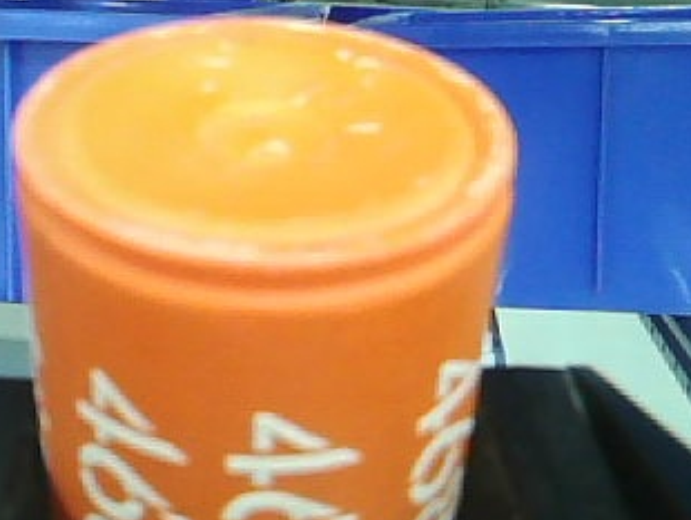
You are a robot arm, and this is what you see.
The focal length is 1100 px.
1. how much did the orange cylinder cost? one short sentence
i can't tell what it cost from a photo.
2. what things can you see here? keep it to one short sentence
there's an orange cylinder with white markings, a blue bin behind it, a pale surface and some black gripper parts.
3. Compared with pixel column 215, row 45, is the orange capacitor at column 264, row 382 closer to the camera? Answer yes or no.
yes
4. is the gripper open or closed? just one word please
open
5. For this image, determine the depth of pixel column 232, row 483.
8.9 cm
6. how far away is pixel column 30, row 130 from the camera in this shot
8.9 cm
